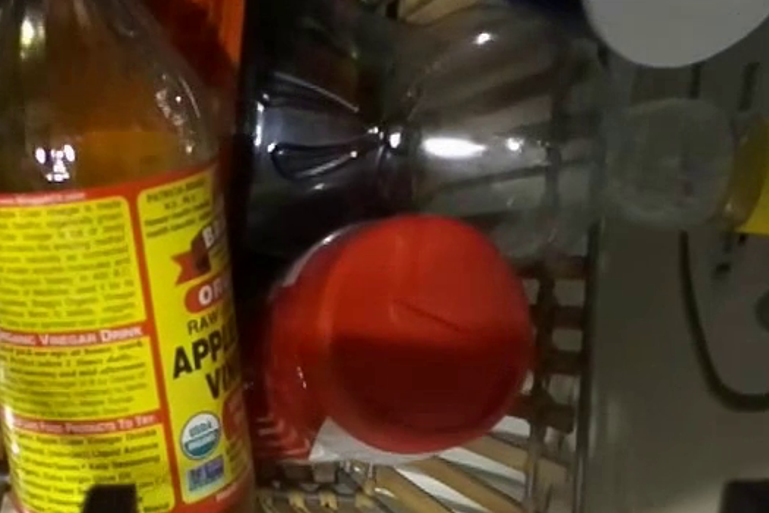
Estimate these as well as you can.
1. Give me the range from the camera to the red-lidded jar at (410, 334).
~28.1 centimetres
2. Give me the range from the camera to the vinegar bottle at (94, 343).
~25.4 centimetres
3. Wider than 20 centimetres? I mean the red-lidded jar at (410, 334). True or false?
false
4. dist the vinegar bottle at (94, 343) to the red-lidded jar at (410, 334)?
~8.4 centimetres
